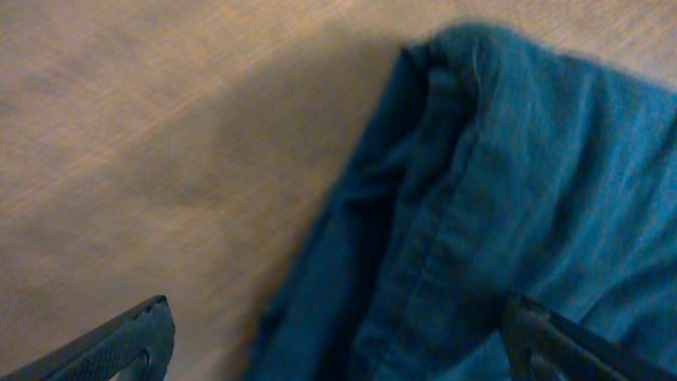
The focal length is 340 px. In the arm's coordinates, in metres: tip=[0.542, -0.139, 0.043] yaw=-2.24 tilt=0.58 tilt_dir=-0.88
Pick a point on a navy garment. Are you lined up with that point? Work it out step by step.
Navy garment: at (504, 195)
Where the gripper would land: (324, 291)
Offset right in the image ≈ 0.050 m
Offset up in the image ≈ 0.033 m
Image right, in the arm's axes = (cos(yaw), sin(yaw)) = (cos(-2.24), sin(-2.24)) = (-0.620, -0.784)
Image up, in the arm's axes = (-sin(yaw), cos(yaw)) = (0.784, -0.620)
Move = offset right * image right + offset up * image up = 0.050 * (-0.620, -0.784) + 0.033 * (0.784, -0.620) = (-0.005, -0.060) m
New position = tip + move = (0.542, -0.139) + (-0.005, -0.060) = (0.537, -0.199) m
Distance to move = sqrt((-0.005)^2 + (-0.060)^2) = 0.060 m
Lined up (within 0.02 m)? 0.060 >= 0.02, so no
